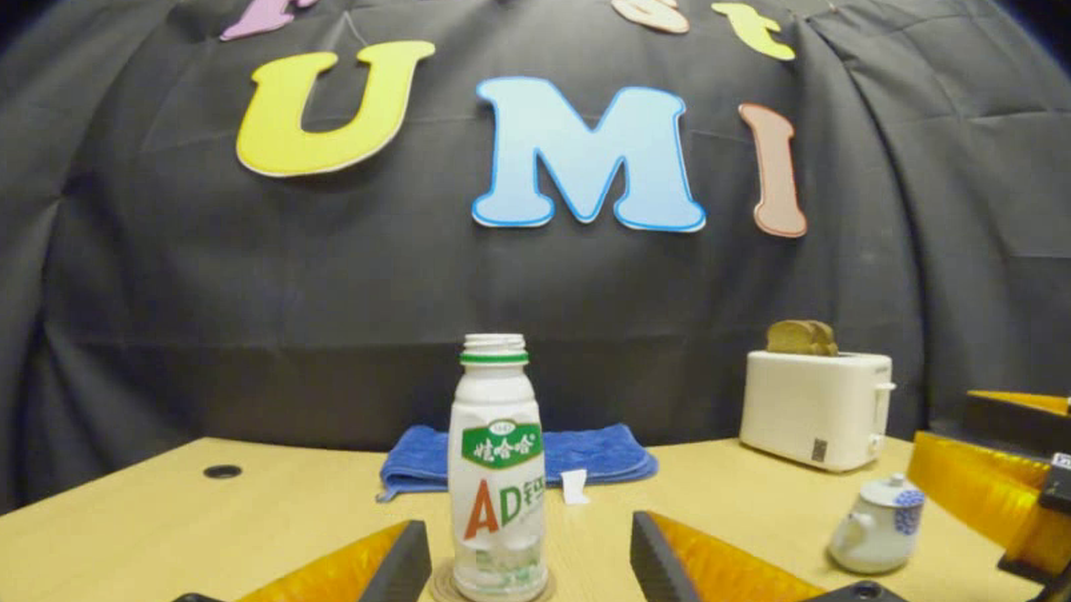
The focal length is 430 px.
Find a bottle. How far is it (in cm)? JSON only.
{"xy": [498, 481], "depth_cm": 23.6}
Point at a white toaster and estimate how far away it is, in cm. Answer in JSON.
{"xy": [812, 423], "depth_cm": 46.4}
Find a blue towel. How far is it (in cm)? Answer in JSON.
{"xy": [599, 450], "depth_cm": 56.0}
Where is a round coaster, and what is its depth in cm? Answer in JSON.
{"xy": [444, 590], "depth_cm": 26.5}
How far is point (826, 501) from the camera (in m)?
0.353
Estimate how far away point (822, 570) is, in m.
0.229
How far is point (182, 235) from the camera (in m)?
0.557
